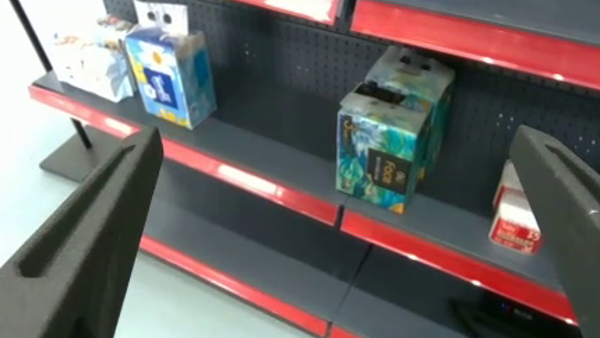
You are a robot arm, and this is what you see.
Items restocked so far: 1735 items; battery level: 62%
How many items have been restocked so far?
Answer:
1735 items
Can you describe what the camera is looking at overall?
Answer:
The view shows dark store-style shelves with red front edges and a perforated back panel. A few colorful packages sit on the middle shelf, with lots of bare space around them. Two dark gripper fingers reach in from the left and right sides of the photo.
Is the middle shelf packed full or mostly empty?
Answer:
Mostly empty
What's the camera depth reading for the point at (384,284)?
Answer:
approximately 42.6 inches
